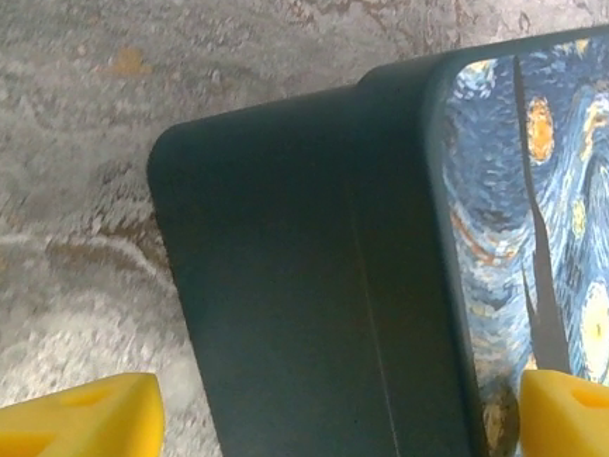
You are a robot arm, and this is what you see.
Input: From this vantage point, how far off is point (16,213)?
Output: 107 mm.
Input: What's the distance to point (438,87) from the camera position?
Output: 77 mm.
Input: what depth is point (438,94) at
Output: 77 mm.
